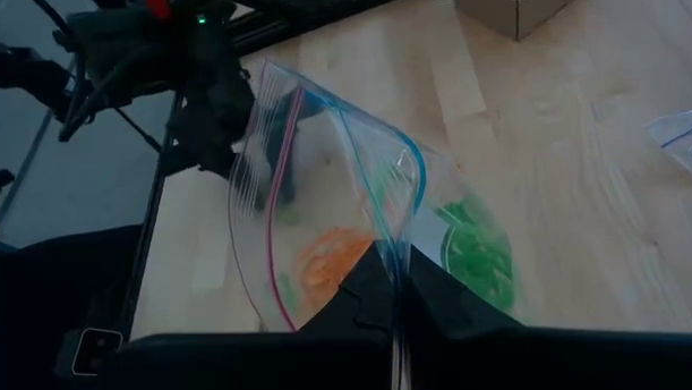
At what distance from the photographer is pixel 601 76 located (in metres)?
0.341

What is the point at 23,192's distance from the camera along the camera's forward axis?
6.731 ft

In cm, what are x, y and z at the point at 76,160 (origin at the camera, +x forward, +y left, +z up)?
(200.4, 146.5, 18.8)

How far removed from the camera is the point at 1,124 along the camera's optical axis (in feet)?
8.419

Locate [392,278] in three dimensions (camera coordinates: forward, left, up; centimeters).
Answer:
(8.0, -1.0, -1.8)

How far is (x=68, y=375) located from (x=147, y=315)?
0.274ft

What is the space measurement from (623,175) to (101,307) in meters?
0.525

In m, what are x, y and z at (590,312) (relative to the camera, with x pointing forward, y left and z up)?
(0.261, -0.179, -0.086)

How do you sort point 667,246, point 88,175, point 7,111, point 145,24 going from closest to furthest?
point 667,246
point 145,24
point 88,175
point 7,111

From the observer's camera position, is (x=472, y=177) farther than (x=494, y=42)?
No

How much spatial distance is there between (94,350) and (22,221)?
2107mm

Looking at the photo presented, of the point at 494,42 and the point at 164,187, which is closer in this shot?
the point at 494,42

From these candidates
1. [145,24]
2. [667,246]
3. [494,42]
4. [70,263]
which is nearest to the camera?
[667,246]

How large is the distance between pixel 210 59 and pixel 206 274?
8.86 inches

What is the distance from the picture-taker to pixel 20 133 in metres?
2.398

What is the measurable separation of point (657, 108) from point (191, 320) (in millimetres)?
485

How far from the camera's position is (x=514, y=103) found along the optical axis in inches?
14.23

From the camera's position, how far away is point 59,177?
1.991 metres

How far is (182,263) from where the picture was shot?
0.426m

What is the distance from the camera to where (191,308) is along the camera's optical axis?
0.392 meters

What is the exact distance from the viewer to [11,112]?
8.514ft

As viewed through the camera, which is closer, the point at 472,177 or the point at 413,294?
the point at 413,294

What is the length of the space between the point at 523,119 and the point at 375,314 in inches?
13.60
